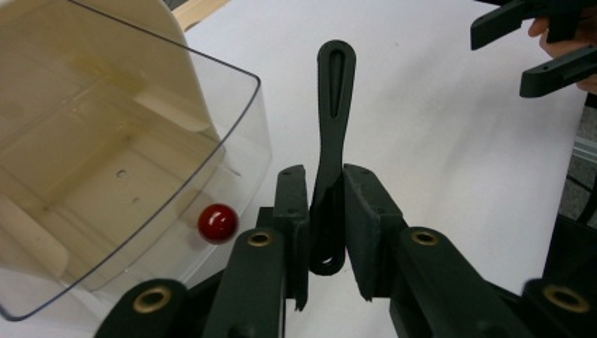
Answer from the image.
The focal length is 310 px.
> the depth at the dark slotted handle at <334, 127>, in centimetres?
Its depth is about 9.4 cm.
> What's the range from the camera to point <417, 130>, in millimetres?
That's 332 mm.
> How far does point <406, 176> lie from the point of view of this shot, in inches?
Somewhere near 11.8 in.
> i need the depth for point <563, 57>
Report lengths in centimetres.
Looks like 19.6 cm.
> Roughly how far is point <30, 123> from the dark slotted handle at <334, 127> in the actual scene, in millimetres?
Estimated: 248 mm.
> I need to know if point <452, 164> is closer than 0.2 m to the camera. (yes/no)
No
